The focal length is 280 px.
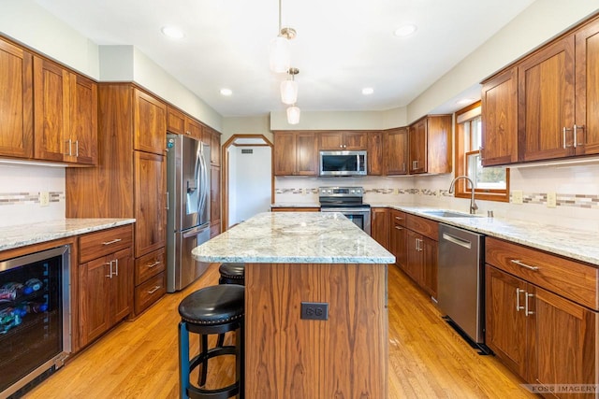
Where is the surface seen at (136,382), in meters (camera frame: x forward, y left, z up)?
(1.71, 0.99, -1.11)

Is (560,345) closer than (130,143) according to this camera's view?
Yes

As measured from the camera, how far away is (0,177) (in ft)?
6.52

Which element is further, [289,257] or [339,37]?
[339,37]

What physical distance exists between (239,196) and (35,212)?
16.2 feet

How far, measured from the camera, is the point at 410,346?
2078 millimetres

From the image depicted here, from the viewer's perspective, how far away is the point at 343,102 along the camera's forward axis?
13.9 ft

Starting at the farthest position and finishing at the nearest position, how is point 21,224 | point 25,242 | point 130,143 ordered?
point 130,143
point 21,224
point 25,242

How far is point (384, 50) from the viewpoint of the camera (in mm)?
2621

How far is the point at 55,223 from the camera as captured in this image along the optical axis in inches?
85.2

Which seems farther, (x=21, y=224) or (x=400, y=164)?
(x=400, y=164)

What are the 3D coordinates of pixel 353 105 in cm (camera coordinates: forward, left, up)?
(439, -83, 147)

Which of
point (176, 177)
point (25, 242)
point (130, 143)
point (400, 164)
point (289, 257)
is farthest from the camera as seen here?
point (400, 164)

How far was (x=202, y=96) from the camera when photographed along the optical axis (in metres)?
3.94

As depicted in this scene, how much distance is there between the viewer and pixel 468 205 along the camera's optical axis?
320cm

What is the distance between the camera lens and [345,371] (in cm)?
123

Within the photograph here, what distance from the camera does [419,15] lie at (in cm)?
208

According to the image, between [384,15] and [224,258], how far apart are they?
207 centimetres

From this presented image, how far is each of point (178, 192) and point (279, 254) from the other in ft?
7.46

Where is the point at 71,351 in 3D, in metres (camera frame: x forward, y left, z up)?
(1.86, 1.50, -1.00)

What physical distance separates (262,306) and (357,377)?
0.52 metres

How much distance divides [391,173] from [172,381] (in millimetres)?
4000

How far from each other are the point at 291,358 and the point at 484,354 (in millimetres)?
1549
